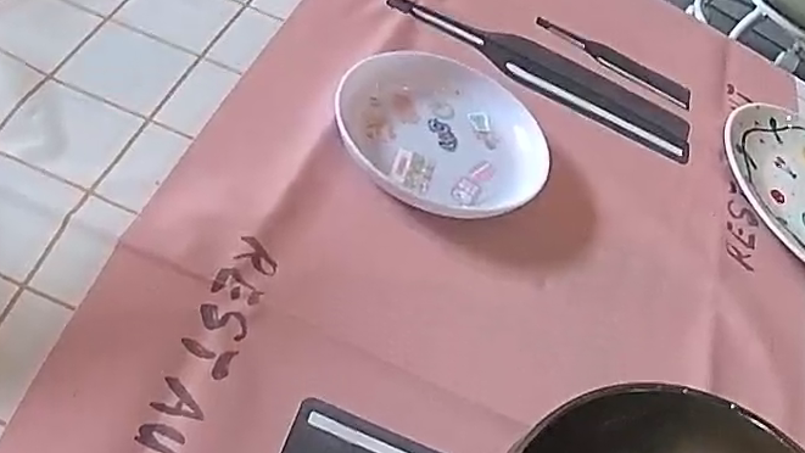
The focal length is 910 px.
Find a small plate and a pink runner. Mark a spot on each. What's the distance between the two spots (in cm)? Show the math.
Small plate: pixel (443, 132), depth ≈ 38.3 cm
Pink runner: pixel (222, 228), depth ≈ 30.9 cm
Offset in the image plane ≈ 9.0 cm
Depth offset = 38.3 - 30.9 = 7.4 cm
Distance = sqrt(offset in the image plane^2 + depth offset^2) = sqrt(9.0^2 + 7.4^2) = 11.7 cm
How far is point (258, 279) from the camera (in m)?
0.302
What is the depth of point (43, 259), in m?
0.271
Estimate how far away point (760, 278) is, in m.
0.426
